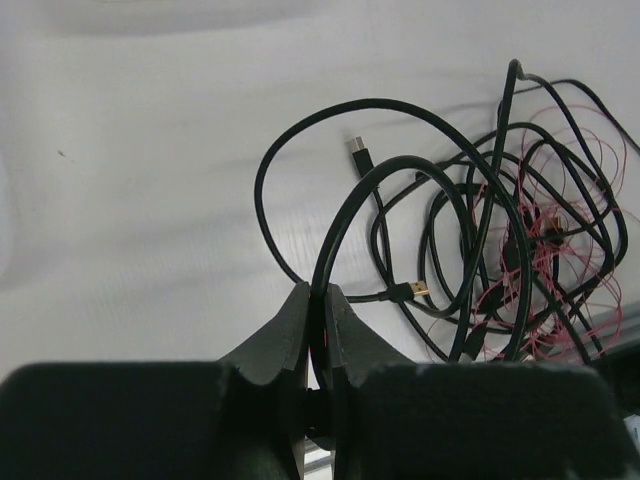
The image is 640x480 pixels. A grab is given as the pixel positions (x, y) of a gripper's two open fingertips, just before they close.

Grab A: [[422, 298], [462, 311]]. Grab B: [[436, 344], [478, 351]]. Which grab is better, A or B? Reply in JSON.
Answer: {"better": "A", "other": "misses"}

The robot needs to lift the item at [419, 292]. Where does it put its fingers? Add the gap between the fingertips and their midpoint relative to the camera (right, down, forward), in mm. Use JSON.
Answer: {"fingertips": [[383, 283], [461, 310]], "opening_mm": 85, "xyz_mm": [106, 44, 360]}

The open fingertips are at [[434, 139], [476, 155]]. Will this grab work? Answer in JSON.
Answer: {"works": true}

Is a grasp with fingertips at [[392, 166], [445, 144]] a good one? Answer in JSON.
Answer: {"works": false, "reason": "finger_hits_object"}

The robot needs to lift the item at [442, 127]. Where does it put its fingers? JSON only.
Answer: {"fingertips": [[423, 164], [475, 127]]}

